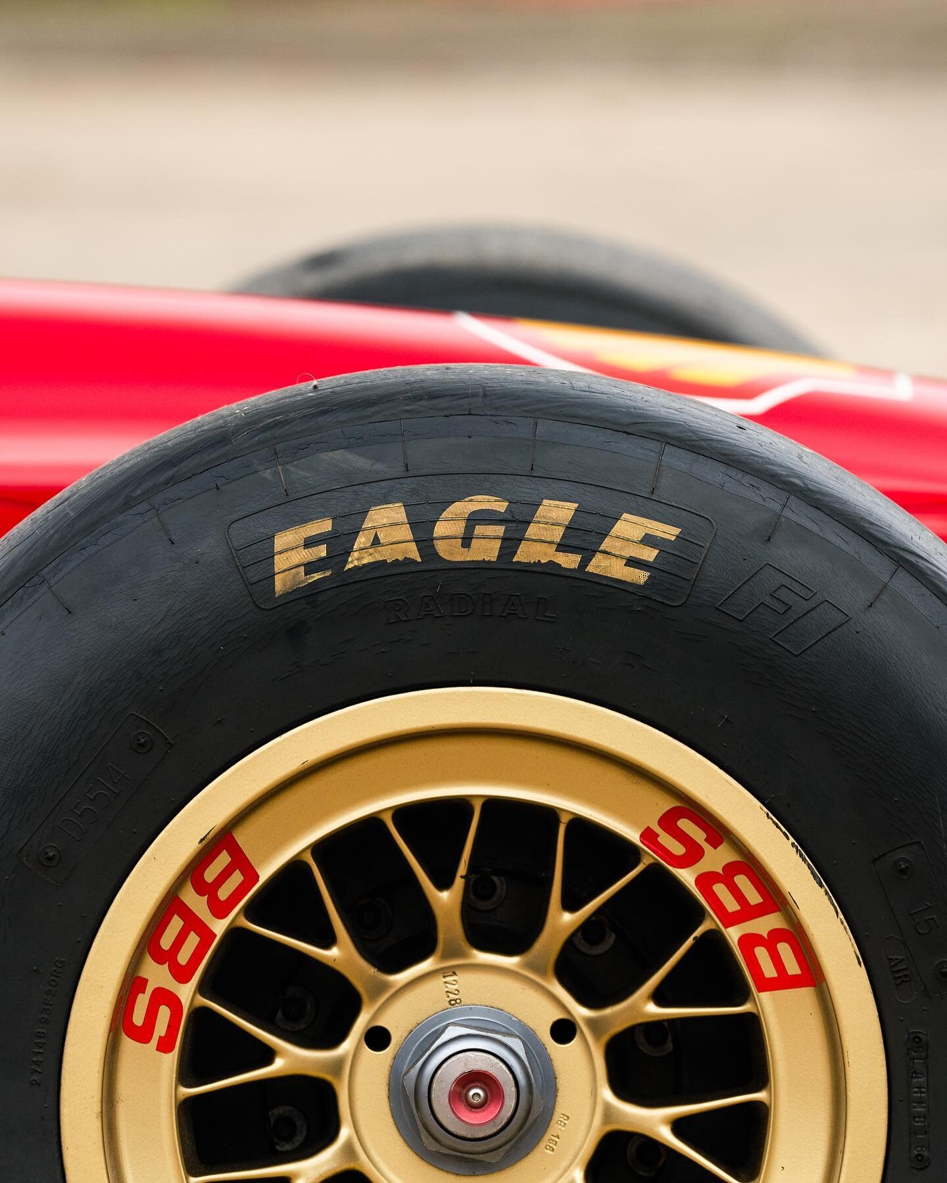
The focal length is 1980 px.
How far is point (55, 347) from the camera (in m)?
0.974
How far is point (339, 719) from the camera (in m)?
0.778
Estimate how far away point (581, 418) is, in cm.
79.4
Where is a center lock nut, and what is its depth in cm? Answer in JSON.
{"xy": [473, 1090], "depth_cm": 78.3}
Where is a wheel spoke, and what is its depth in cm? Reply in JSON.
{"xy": [646, 999], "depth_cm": 80.1}
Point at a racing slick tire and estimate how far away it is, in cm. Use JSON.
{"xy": [534, 283], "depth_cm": 146.2}
